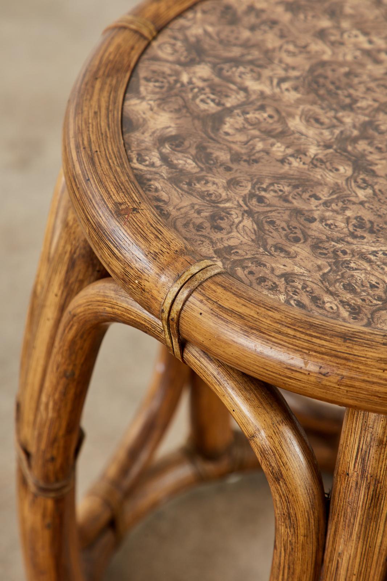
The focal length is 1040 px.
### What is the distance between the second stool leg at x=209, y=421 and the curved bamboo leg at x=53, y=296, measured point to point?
245mm

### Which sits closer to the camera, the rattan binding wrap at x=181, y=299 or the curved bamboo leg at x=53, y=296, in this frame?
The rattan binding wrap

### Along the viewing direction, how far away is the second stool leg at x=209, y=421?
806mm

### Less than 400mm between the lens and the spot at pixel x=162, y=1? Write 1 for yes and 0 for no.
0

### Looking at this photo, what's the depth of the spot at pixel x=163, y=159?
549mm

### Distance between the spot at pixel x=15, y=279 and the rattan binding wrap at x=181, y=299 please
551mm

